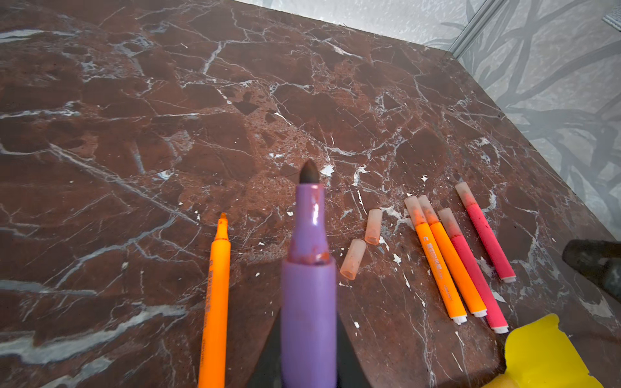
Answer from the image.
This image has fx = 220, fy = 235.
Question: What's the distance to point (296, 109) from the camera position in centimeters? A rough figure will do. Say it as you would aloud.
Answer: thirty-one centimetres

Question: So how far away from us is point (135, 161) in this picture in centimeters? A rough figure will do. Say it as you would aloud.
Answer: twenty centimetres

Question: How far apart are point (296, 109) and point (135, 161) in real space, point to point in centimeters? A rough figure will do. Say it as you would aloud.
Answer: twenty centimetres

Question: Point (312, 65) or point (194, 41), which one's closer?
Answer: point (194, 41)

Question: How far does the camera sit from point (531, 357) in centimeters? A rough figure will do. Say it as you would aloud.
Answer: twenty-two centimetres

